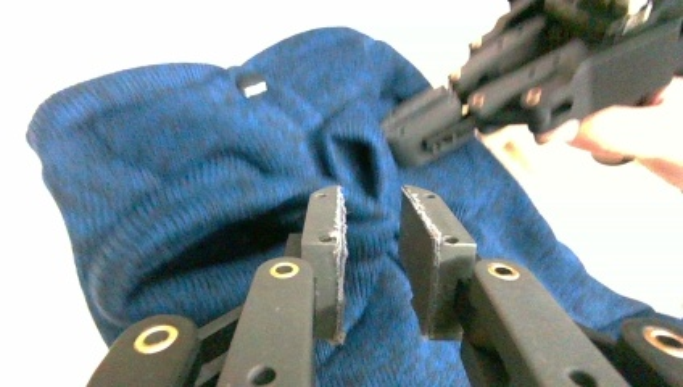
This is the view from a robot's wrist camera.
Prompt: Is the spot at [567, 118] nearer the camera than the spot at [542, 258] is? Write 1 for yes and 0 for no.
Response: 1

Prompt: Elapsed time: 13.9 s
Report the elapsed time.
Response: 13.9 s

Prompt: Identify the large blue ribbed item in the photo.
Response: It is a piece of knitted fabric, probably a garment such as a sweater.

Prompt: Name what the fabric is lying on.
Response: A white surface

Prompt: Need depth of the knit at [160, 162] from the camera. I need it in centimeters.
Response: Approximately 11.8 centimeters.

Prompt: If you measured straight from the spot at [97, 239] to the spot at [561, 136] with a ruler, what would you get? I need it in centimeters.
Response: Approximately 17.8 centimeters.

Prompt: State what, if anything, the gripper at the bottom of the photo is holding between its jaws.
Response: Its jaws are open and don't appear to be gripping anything.

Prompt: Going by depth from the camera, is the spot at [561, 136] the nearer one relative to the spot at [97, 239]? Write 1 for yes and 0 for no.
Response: 0

